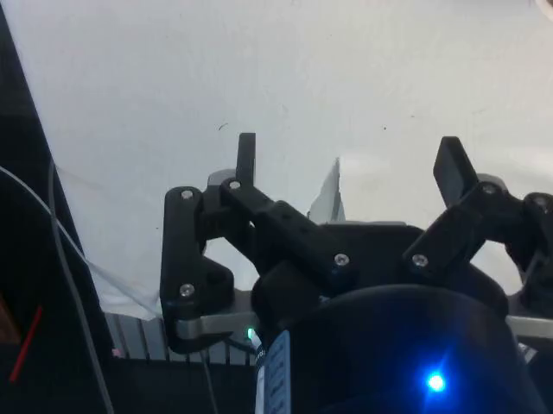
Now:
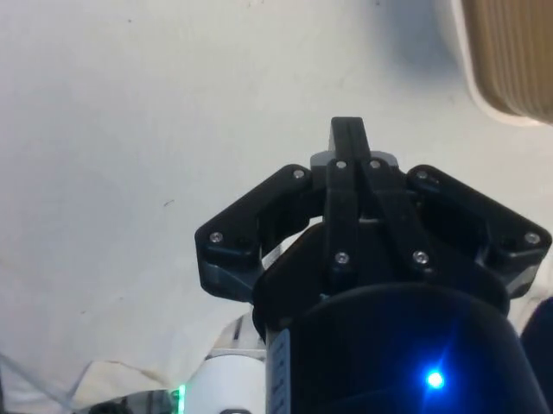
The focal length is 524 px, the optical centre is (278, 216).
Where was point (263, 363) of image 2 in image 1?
hidden
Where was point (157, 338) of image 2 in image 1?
[225, 253]
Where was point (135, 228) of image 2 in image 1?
[193, 150]
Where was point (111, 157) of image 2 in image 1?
[162, 81]
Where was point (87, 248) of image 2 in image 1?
[152, 170]
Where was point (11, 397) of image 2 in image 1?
[103, 298]
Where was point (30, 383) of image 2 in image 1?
[118, 289]
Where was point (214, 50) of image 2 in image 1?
out of view
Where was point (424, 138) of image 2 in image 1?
[497, 45]
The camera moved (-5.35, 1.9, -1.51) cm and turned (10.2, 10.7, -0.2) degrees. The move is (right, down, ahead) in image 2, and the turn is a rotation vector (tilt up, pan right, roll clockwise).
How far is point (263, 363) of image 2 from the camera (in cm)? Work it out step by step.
In image 1: hidden, so can't triangulate
Estimated depth ≈ 83.1 cm
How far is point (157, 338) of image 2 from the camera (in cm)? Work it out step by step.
In image 1: (225, 253)
Lens distortion: small
Corrected for the turn = (225, 253) rotated by (-10.2, -10.7, 0.2) degrees = (119, 352)
Disparity in x = 119 − 157 = -38 px
Pixels from centre = 119 − 278 = -159 px
Depth = (focal length × move right − pixels from centre × move ahead) ÷ disparity = (524 × (-5.35) − (-159) × (-1.51)) ÷ (-38) = (-2803.4 − 240.09) ÷ (-38) = -3043.49 ÷ (-38) = 80.1 cm
